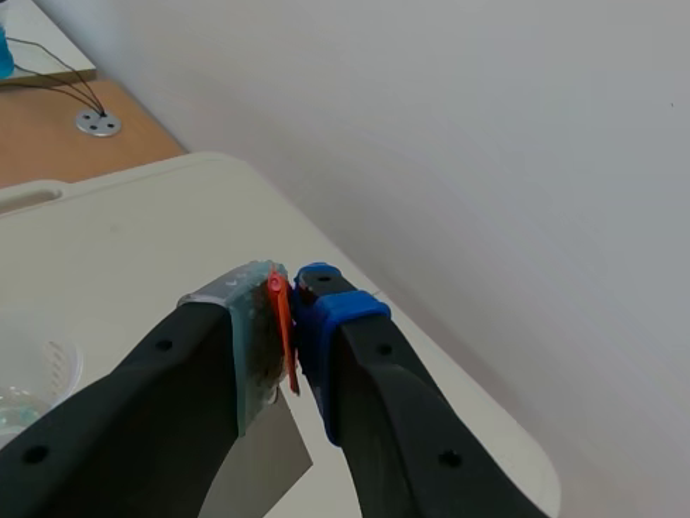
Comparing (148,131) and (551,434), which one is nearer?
(551,434)

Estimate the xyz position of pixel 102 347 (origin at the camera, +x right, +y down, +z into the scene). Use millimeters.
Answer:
(-200, 73, 451)

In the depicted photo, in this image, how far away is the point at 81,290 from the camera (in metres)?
0.480

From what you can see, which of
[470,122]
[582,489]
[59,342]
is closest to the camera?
[59,342]

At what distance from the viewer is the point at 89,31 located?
107.1cm

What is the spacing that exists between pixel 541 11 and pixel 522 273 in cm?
28.1

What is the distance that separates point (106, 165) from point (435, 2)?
1.941 ft

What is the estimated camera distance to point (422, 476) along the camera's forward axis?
0.062 m

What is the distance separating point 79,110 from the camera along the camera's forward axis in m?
0.975

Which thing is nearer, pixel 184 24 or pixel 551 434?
pixel 551 434

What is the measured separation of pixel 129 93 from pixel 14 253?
0.670 meters

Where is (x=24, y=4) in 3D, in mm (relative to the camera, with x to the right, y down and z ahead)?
(-649, -515, 1113)

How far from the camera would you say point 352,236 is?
81.2 cm

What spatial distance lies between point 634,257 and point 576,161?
114 mm

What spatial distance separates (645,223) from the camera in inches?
21.37

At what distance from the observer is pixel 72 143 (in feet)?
3.006

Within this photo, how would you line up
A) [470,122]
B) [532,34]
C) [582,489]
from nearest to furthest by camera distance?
[532,34], [470,122], [582,489]

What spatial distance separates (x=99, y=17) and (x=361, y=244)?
0.686m

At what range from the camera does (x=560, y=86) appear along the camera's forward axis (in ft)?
1.804

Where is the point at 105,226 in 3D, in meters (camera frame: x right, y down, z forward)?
(-0.234, -0.032, 0.537)

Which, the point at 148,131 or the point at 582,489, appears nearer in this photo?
the point at 582,489

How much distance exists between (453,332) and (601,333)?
0.645 feet

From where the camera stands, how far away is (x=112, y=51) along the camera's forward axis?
41.12 inches
